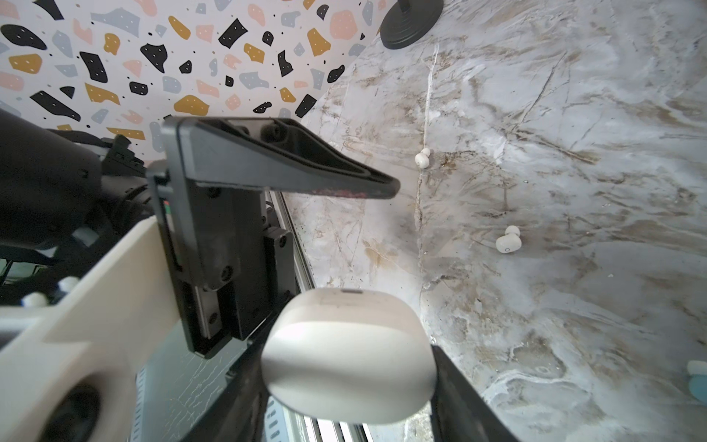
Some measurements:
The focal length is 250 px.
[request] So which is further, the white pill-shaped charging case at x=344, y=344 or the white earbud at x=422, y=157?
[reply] The white earbud
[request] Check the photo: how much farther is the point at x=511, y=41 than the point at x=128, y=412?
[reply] 24.7 centimetres
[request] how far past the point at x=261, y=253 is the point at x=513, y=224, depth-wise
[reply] 11.6 centimetres
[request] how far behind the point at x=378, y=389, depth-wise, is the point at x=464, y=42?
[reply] 28.6 centimetres
